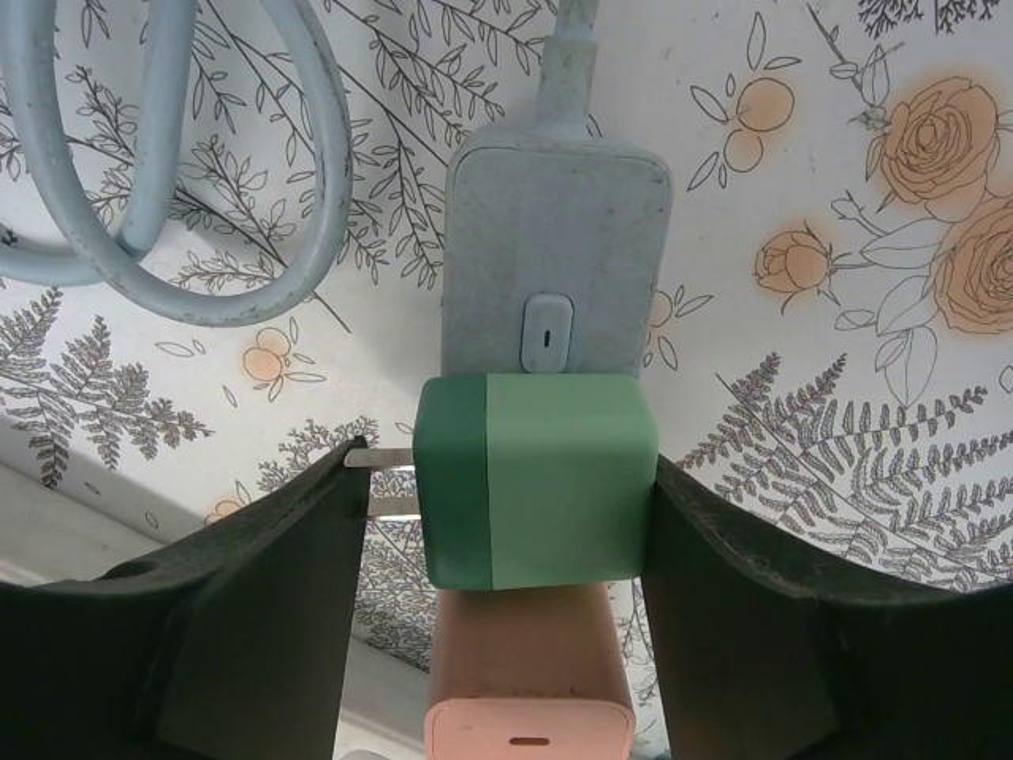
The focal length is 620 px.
<question>Dragging a cursor across the photo from the right edge to the left edge, which would it pass first, the metal prong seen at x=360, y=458 or the green plug?</question>
<answer>The green plug.</answer>
<question>Viewing this image upside down (turned, not mirrored), which side of the metal prong is the green plug on, left or right?</question>
<answer>Left.</answer>
